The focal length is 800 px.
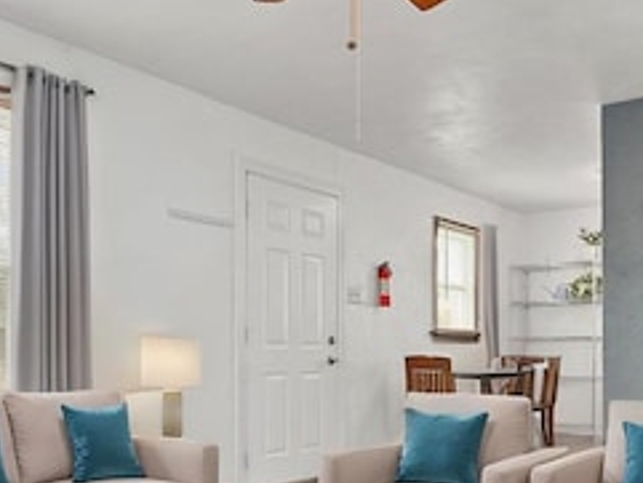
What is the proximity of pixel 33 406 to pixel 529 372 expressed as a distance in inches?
191

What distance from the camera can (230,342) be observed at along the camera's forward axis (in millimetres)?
5453

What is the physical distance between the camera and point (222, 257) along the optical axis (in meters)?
5.47

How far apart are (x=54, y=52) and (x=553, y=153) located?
4064 millimetres

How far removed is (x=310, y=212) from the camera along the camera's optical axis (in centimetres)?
637

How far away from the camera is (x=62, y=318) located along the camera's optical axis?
14.3ft

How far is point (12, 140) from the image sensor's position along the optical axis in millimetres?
4435

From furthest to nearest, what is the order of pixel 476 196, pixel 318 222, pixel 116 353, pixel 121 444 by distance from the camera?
1. pixel 476 196
2. pixel 318 222
3. pixel 116 353
4. pixel 121 444

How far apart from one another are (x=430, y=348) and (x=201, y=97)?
3.52 metres

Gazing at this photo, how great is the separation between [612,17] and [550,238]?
18.2 ft

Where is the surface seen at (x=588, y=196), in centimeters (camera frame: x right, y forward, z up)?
(288, 859, 46)

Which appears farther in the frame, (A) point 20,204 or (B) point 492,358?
(B) point 492,358

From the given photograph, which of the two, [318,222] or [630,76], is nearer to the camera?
[630,76]

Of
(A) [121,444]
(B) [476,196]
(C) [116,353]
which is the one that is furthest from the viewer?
(B) [476,196]

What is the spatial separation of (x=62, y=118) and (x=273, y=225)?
6.08 ft

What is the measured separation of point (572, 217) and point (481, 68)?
485 cm

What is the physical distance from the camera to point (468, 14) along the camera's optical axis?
417 centimetres

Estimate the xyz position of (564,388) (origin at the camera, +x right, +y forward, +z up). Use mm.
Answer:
(2861, 9107, -1731)

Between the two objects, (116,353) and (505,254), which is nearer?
(116,353)

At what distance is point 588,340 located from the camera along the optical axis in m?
8.93

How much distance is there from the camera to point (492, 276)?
8910 millimetres

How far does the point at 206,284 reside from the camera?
5324 mm

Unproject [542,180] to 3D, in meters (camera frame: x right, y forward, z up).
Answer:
(2.18, 7.85, 0.57)
